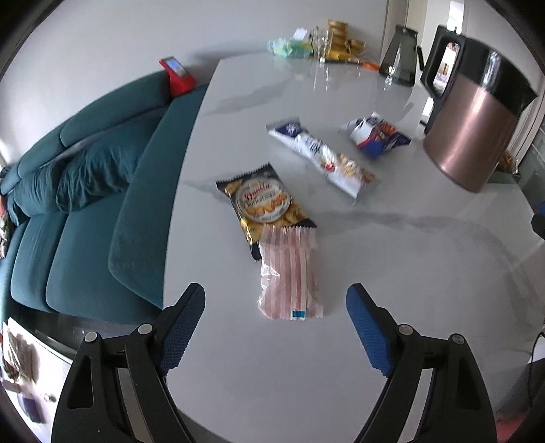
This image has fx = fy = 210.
[INFO] the point at x=305, y=302 distance from lens: 140 millimetres
[INFO] depth to the gold biscuit packet at x=264, y=201: 181 millimetres
[INFO] less depth (the long white packet at x=324, y=160 vs the pink striped packet at x=290, y=276): The pink striped packet
[INFO] more distant of the blue packet at x=378, y=136 / the point at x=368, y=177: The blue packet at x=378, y=136
[INFO] the table at x=335, y=363 depth from viewpoint: 126 millimetres
